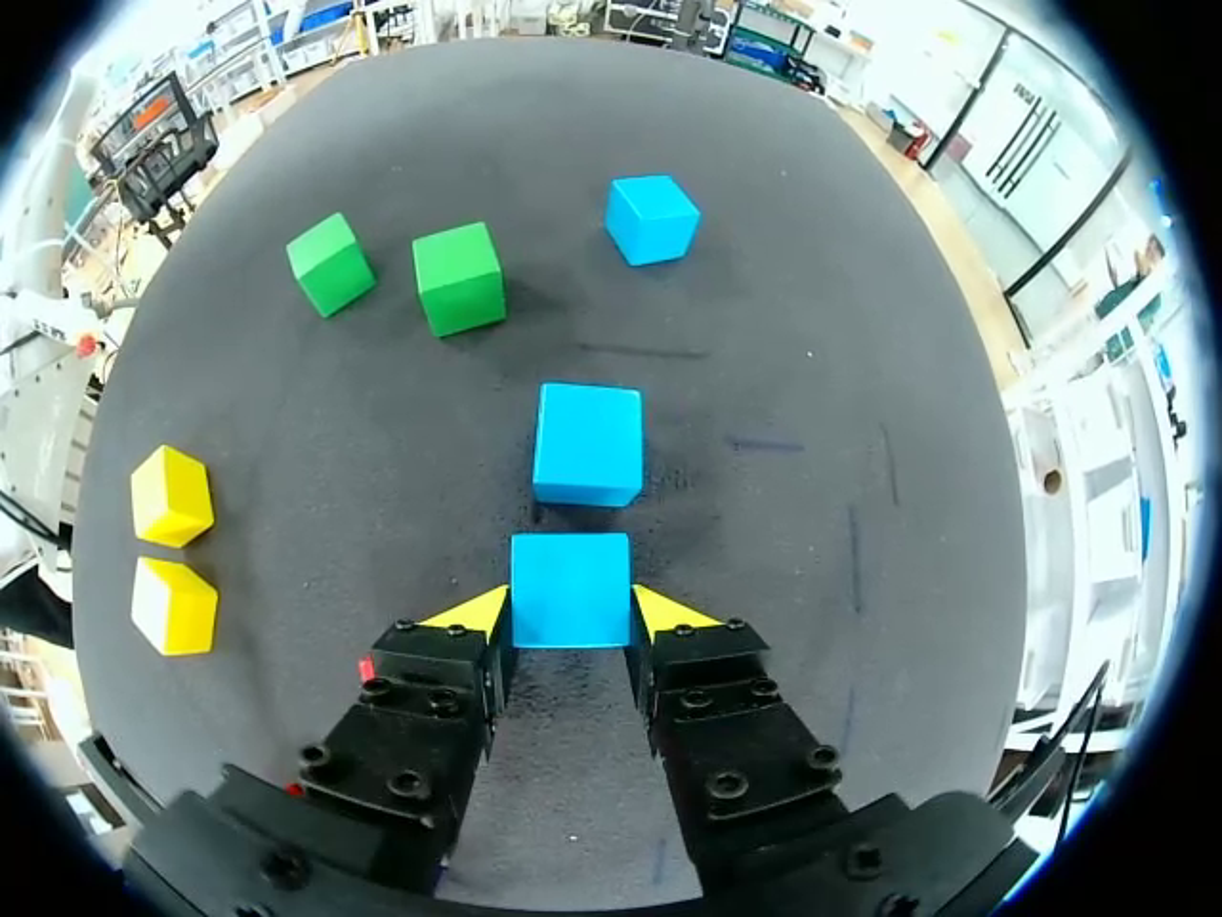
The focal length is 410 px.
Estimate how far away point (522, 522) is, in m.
0.130
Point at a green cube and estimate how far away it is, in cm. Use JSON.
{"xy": [461, 285], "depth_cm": 12.9}
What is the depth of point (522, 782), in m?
0.100
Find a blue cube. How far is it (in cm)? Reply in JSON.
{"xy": [569, 581], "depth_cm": 9.9}
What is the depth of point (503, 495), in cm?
13.2
